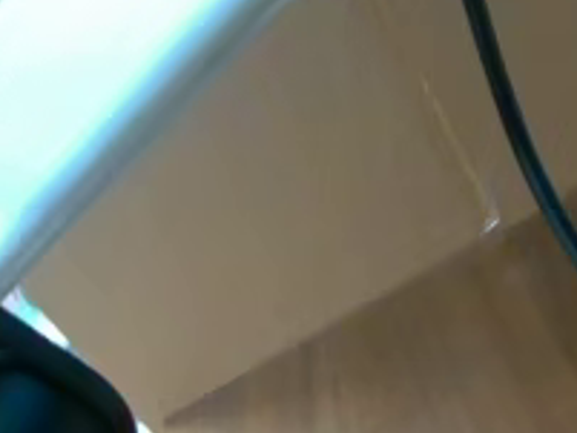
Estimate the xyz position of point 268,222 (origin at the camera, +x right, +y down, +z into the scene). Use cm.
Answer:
(-1.4, 0.6, 89.7)

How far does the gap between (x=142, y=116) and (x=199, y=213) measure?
751 mm

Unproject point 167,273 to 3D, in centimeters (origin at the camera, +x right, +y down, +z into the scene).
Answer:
(-10.7, 5.5, 90.8)

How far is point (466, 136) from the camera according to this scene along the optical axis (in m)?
0.877

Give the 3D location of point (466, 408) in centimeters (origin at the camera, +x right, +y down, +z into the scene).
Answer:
(14.1, 15.3, 72.1)

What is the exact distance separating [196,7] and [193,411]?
85.6 cm

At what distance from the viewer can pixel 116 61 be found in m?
0.132

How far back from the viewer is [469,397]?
729 millimetres

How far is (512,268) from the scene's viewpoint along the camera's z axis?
846 mm

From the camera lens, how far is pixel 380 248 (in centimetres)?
91.5

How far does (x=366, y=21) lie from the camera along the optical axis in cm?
83.0

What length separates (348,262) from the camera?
92.0 cm

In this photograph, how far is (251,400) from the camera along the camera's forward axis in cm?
90.6

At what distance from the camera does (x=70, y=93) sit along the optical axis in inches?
5.38

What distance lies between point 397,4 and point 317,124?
5.09 inches
